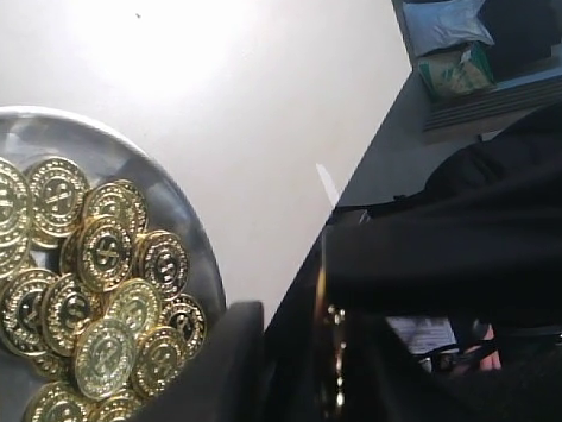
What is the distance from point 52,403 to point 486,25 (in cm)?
361.1

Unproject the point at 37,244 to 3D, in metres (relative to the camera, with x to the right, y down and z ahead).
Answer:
(-0.100, 0.013, 0.247)

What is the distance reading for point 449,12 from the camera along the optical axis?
335.5 cm

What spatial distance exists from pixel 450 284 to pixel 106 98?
9.53 inches

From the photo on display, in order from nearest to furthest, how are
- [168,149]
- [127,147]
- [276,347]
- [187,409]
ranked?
[187,409]
[127,147]
[168,149]
[276,347]

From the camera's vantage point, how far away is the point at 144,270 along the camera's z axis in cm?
28.7

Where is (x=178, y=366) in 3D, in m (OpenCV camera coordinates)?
(-0.051, 0.078, 0.302)

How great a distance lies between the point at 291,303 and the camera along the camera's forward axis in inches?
16.55

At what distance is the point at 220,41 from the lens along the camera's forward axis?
0.40 metres

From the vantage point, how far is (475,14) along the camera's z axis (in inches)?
130.58

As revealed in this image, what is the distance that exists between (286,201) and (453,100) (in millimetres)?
3384

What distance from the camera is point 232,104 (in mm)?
396

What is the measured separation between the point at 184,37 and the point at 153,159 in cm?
9.0

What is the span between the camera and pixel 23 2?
0.855 feet

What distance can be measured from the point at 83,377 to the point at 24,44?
0.14 metres

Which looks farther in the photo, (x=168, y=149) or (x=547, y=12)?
(x=547, y=12)

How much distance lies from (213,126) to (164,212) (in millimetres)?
89

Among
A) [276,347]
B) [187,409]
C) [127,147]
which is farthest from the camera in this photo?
[276,347]

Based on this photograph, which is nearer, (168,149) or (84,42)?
(84,42)

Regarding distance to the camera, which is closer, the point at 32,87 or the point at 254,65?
the point at 32,87

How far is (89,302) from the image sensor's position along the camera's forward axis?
26.1 cm

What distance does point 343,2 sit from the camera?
623mm

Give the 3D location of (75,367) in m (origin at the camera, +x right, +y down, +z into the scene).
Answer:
(-0.085, 0.065, 0.251)
